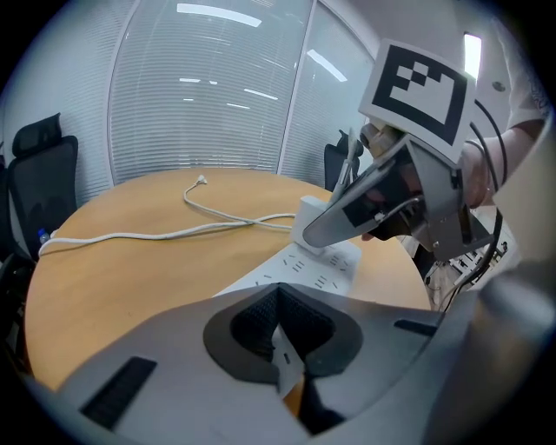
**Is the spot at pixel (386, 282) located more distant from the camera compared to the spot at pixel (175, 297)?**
Yep

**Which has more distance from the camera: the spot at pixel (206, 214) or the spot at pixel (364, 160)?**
The spot at pixel (364, 160)

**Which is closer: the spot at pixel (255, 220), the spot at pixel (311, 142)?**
The spot at pixel (255, 220)

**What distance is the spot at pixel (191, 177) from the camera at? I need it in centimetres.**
Approx. 45.5 centimetres

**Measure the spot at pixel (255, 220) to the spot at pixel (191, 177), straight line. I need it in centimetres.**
Approx. 40.2 centimetres

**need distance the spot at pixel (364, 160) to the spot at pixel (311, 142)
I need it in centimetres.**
Approx. 109.5 centimetres

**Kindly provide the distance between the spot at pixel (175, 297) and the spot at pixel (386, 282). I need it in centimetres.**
Approx. 28.2 centimetres

